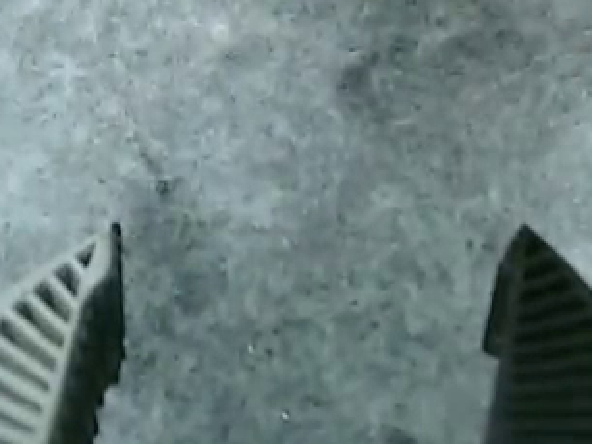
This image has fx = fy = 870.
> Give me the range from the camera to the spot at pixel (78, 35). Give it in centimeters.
14.1
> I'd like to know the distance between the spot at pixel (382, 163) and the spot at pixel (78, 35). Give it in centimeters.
5.5
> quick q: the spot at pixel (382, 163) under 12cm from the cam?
Nope.
